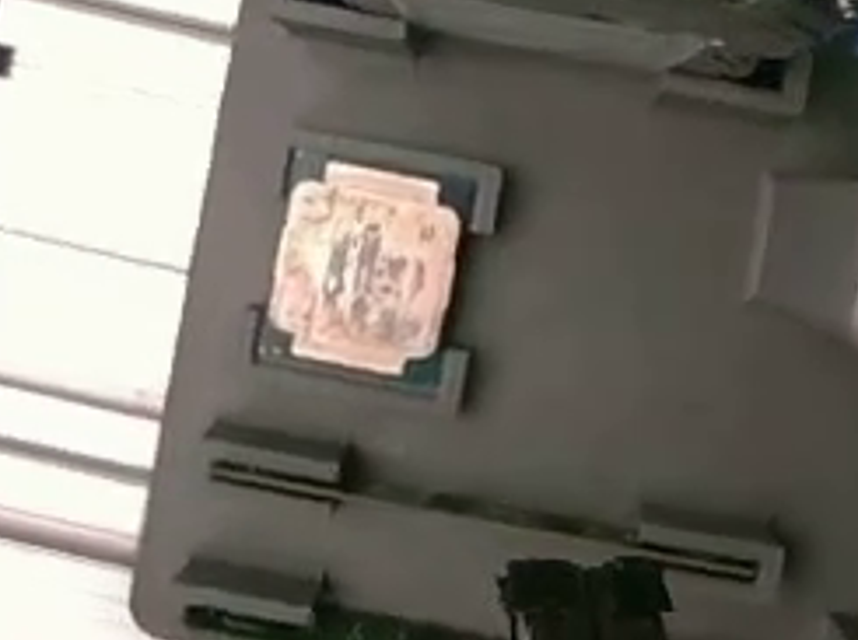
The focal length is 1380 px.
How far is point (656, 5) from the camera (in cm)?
22.8
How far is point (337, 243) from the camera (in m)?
0.340
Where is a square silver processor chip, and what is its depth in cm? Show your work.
Pixel: (365, 243)
Endpoints: (348, 365), (382, 172)
Apparent size = √((382 - 348)² + (365 - 172)²) = 196 px
True size ≈ 4.9 cm
Depth = focal length × true size / apparent size = 1380 × 4.9 / 196 = 34.5 cm
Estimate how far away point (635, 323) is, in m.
0.352
